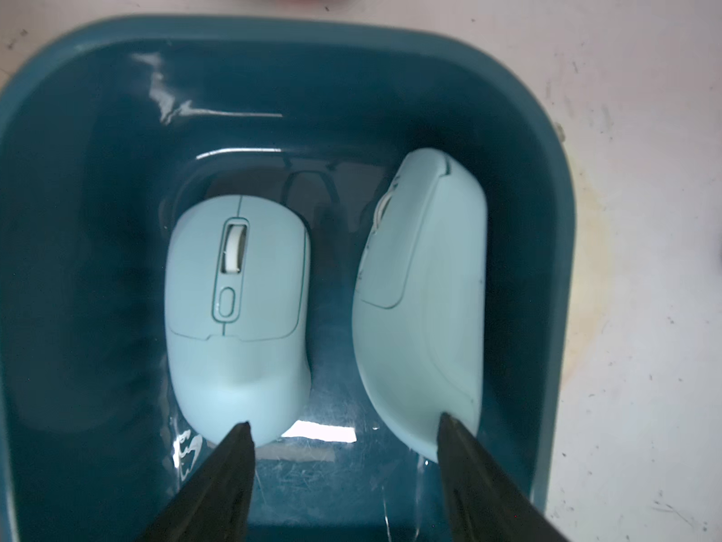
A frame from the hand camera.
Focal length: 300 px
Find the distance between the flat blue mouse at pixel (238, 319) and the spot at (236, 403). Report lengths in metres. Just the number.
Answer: 0.030
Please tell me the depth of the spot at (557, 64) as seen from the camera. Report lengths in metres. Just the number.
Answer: 0.149
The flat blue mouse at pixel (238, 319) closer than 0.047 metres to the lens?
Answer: no
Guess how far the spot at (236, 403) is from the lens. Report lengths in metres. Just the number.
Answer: 0.111
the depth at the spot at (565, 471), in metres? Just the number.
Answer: 0.177
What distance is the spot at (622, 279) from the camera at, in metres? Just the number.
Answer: 0.166
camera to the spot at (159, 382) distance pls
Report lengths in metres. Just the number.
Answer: 0.142
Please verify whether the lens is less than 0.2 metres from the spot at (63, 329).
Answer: yes
